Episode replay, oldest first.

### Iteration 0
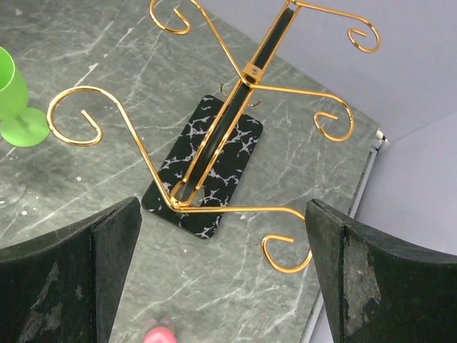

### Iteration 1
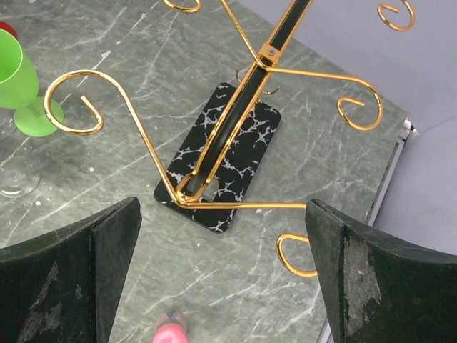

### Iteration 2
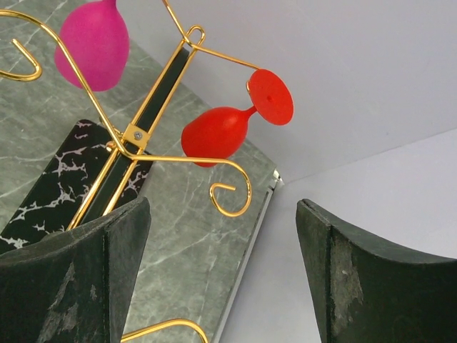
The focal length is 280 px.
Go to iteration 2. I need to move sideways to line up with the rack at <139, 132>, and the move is 7.5 centimeters left.
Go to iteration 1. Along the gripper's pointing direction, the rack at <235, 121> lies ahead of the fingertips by 10.3 centimeters.
